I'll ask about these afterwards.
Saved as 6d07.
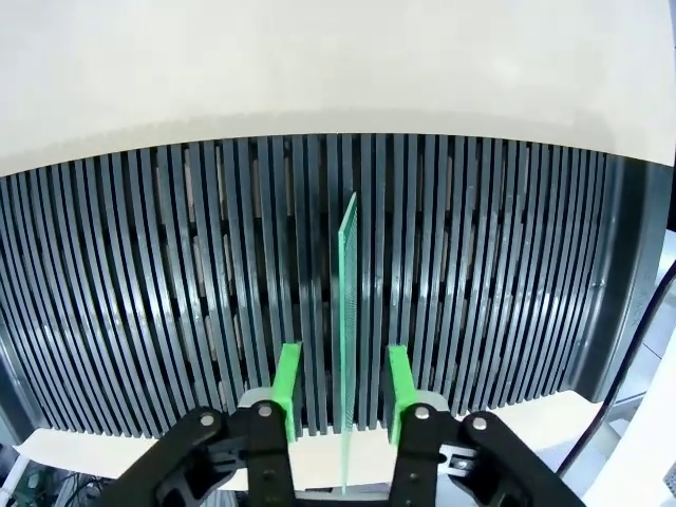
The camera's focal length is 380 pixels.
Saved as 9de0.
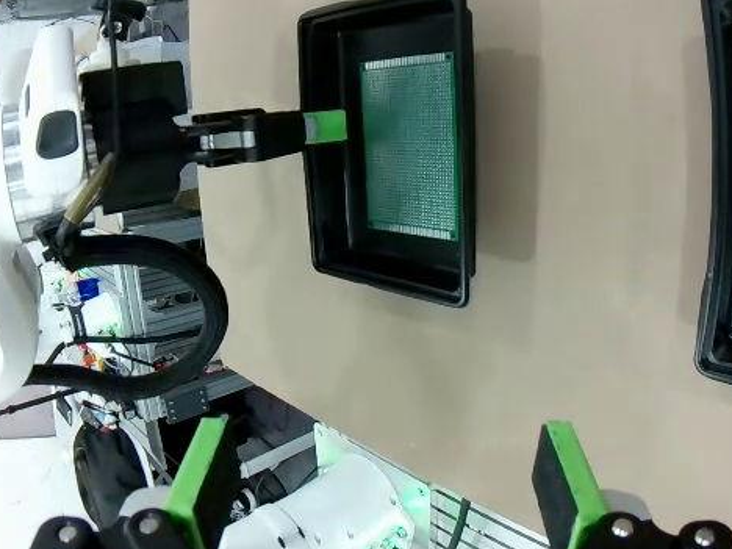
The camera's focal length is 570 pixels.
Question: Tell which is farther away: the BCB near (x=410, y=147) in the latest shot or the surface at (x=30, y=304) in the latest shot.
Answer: the BCB near (x=410, y=147) in the latest shot

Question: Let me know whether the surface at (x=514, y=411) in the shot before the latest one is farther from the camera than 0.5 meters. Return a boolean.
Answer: false

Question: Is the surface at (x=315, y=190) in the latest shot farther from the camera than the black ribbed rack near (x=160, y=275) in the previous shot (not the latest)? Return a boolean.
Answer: true

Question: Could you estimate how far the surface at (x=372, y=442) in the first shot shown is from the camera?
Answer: 0.26 meters

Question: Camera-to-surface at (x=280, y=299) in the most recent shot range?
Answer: 0.58 meters

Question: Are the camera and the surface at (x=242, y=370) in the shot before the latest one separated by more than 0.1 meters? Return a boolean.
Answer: true

